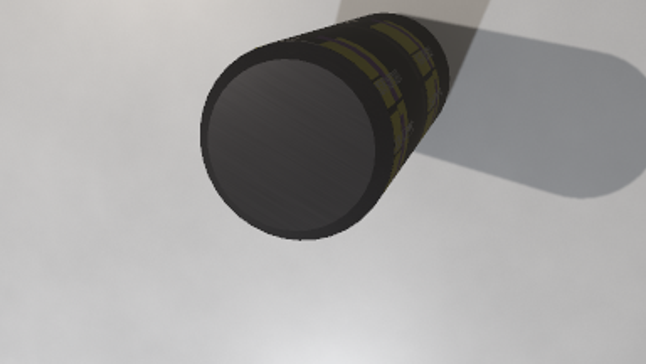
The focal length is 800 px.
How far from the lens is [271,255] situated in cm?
36.4

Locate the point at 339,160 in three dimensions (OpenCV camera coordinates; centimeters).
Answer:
(0.4, -0.5, 20.2)

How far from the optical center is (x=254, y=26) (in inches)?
13.33

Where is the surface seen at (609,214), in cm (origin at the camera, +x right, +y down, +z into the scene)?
(11.5, 1.3, 32.0)

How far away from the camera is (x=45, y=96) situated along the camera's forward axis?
374mm

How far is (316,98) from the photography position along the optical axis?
200mm

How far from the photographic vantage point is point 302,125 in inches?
7.97

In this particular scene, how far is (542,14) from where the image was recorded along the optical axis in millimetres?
308

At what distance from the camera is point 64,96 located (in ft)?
1.218

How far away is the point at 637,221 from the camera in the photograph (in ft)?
1.044

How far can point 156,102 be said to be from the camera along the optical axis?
0.360 meters
